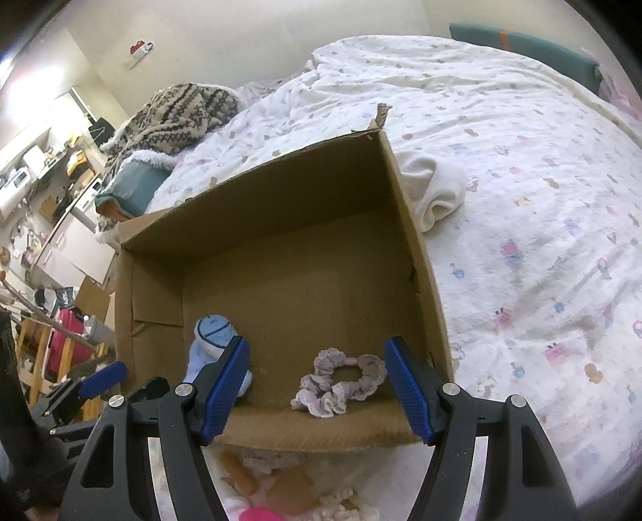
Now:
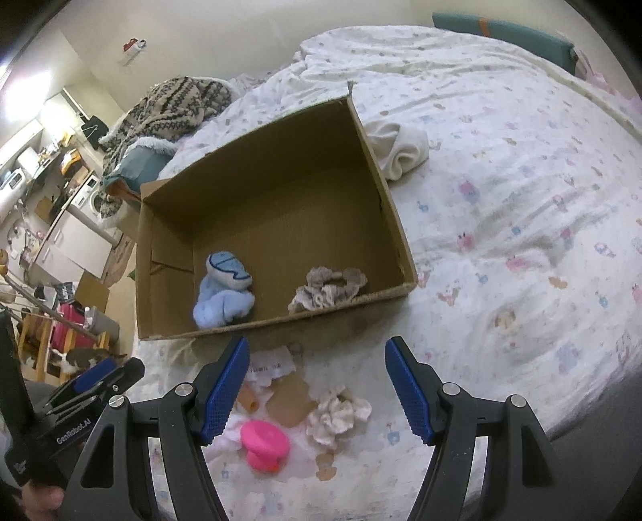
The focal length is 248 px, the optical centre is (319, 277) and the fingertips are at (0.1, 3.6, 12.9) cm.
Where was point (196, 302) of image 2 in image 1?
[186, 369]
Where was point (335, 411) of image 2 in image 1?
[340, 518]
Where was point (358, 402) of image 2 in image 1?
[365, 510]
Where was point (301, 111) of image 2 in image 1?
[322, 143]
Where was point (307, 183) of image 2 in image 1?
[320, 233]
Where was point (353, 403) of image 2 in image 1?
[360, 512]
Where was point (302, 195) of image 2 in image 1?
[313, 249]
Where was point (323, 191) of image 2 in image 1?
[339, 246]
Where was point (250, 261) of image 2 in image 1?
[248, 329]
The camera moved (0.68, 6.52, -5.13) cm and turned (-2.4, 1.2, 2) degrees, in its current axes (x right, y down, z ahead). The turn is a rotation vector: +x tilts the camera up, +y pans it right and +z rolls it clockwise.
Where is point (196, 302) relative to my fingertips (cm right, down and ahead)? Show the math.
Match in image 1: (186, 369)
Lens distortion: too large to triangulate
Depth ≈ 31.7 cm
Right of the camera ≈ -17.3 cm
Down from the camera ≈ 3.5 cm
Offset = (right, down, depth) - fingertips = (-17.3, 3.5, 31.7) - (0.1, 3.6, 12.9) = (-17.4, -0.1, 18.8) cm
Would the fingertips close on that exact spot? no
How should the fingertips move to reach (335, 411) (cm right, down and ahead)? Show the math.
Match in image 1: (340, 518)
Lens distortion: too large to triangulate
Depth ≈ 17.4 cm
Right of the camera ≈ 1.3 cm
Down from the camera ≈ 10.5 cm
Offset = (right, down, depth) - fingertips = (1.3, 10.5, 17.4) - (0.1, 3.6, 12.9) = (1.2, 6.9, 4.5) cm
Would the fingertips close on that exact spot? no
